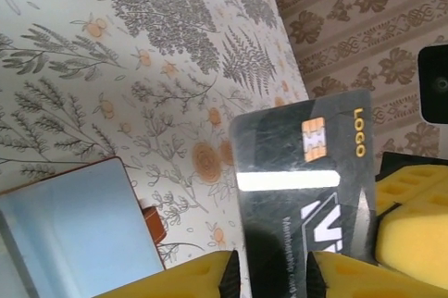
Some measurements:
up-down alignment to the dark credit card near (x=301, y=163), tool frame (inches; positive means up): 0.9
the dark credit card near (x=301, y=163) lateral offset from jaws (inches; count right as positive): 0.3
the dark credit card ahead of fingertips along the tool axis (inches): 0.6
